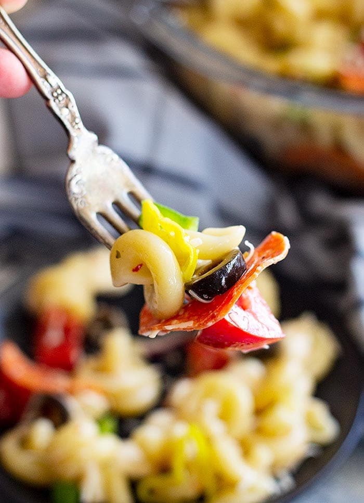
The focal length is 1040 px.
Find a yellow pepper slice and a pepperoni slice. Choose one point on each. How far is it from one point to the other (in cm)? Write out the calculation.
Yellow pepper slice: at (170, 237), depth: about 30.7 cm
Pepperoni slice: at (221, 302), depth: about 30.1 cm
Difference across the image: about 2.4 cm
Depth difference = 30.7 - 30.1 = 0.6 cm
Straight-line distance = sqrt(difference across the image^2 + depth difference^2) = sqrt(2.4^2 + 0.6^2) = 2.5 cm
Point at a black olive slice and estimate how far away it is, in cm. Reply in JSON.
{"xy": [218, 278], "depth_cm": 30.1}
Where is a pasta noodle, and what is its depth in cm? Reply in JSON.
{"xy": [72, 284], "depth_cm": 46.6}
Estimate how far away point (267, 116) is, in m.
0.534
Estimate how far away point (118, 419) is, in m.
0.432
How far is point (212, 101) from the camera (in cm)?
56.6
